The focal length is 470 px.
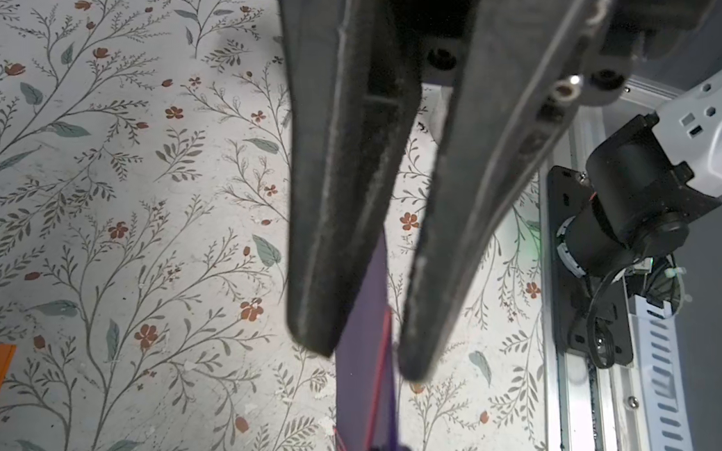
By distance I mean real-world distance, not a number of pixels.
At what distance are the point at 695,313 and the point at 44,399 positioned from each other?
0.56 meters

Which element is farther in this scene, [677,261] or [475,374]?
[677,261]

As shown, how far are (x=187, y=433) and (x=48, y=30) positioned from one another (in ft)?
1.35

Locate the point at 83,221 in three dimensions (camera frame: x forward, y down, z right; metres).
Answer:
(0.394, -0.004, -0.225)

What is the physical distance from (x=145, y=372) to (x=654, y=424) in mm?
407

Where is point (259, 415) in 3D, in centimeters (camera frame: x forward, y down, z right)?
(34.3, 12.6, -7.1)

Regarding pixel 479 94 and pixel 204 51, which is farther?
pixel 204 51

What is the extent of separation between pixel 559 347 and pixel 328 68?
39.8 cm

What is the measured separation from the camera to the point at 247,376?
0.35 m

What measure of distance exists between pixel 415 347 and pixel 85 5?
22.84 inches

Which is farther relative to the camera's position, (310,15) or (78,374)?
(78,374)

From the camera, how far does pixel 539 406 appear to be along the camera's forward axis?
381mm

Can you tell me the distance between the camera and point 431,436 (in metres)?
0.36

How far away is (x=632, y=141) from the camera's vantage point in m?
0.36

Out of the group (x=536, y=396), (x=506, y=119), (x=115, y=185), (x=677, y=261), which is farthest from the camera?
(x=677, y=261)

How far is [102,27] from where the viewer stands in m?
0.50

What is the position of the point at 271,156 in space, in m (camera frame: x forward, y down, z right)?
(0.458, -0.063, -0.086)

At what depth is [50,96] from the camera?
1.470ft

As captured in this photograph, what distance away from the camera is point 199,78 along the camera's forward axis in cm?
49.2

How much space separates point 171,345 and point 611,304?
1.241 feet

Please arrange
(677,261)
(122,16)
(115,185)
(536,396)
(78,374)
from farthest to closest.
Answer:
(122,16), (677,261), (115,185), (536,396), (78,374)

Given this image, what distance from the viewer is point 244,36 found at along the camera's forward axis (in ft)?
1.76

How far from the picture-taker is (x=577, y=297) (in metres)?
0.43
